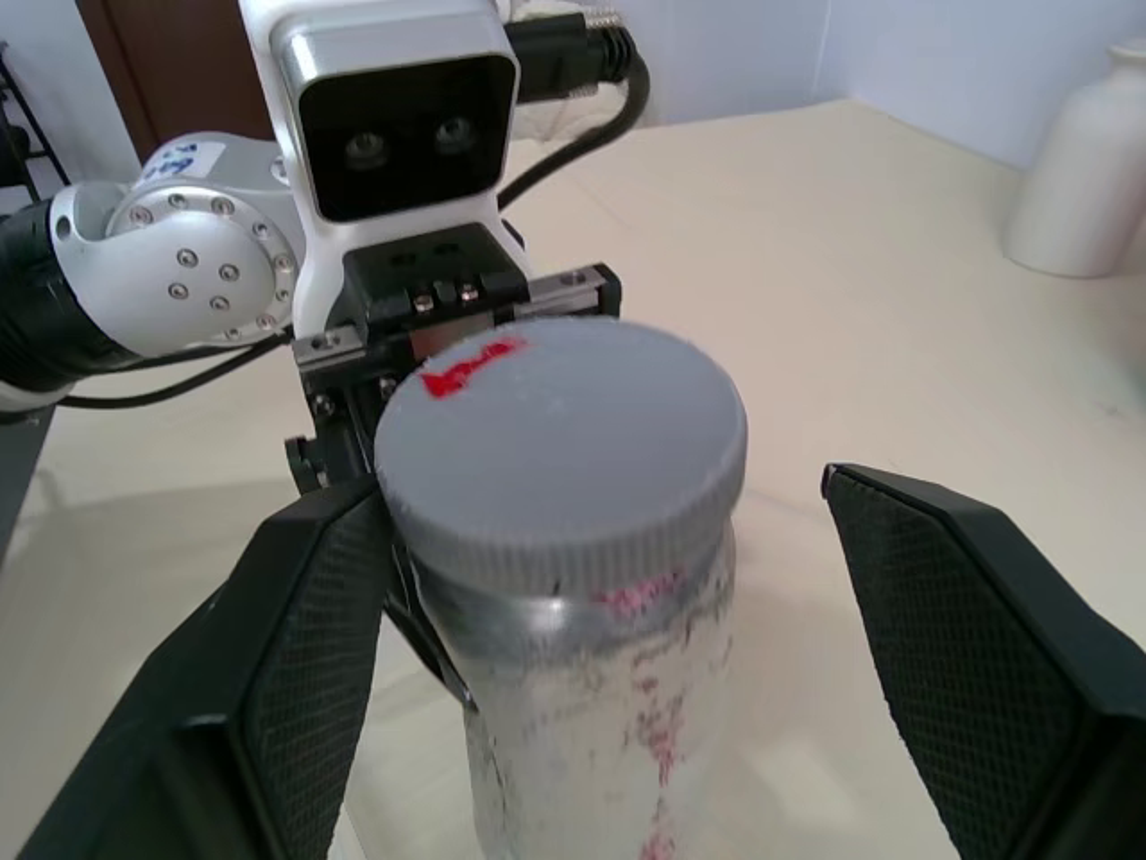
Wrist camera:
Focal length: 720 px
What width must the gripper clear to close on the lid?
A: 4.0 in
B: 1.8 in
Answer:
B
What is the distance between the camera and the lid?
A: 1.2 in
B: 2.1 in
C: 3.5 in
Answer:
C
